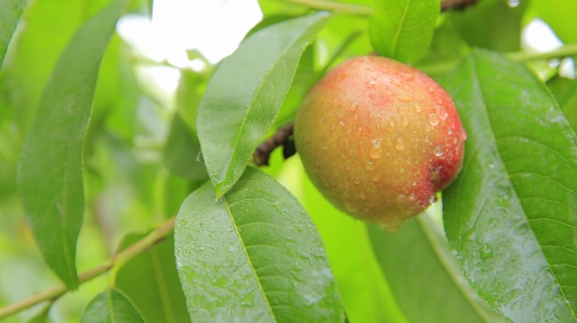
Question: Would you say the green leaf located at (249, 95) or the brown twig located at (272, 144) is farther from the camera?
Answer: the brown twig

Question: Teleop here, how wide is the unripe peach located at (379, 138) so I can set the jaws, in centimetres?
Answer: 4.9 cm

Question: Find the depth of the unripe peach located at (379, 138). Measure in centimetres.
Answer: 26.3 cm

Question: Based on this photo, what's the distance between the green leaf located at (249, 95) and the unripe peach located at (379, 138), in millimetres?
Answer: 41 mm

